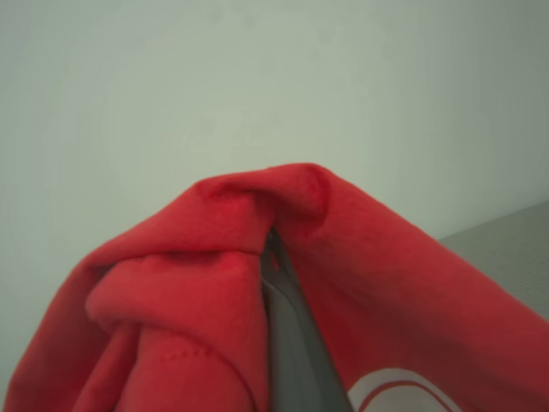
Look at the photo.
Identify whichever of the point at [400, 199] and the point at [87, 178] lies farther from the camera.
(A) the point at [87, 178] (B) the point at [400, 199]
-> (B)
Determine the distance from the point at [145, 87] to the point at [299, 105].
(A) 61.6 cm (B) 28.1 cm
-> (B)
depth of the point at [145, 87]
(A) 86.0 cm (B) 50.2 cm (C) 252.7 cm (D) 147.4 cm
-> (B)
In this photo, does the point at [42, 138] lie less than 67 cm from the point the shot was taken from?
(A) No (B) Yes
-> (B)
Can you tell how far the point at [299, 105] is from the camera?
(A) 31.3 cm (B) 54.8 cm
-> (B)
